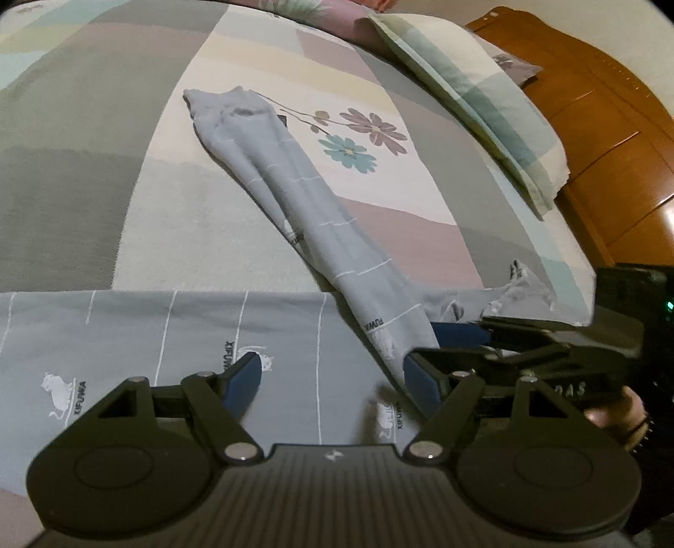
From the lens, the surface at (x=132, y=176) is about 18.7 cm away.
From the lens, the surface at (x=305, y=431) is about 16.4 cm away.
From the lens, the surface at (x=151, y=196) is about 18.7 cm away.
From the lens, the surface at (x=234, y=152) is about 24.0 cm away.
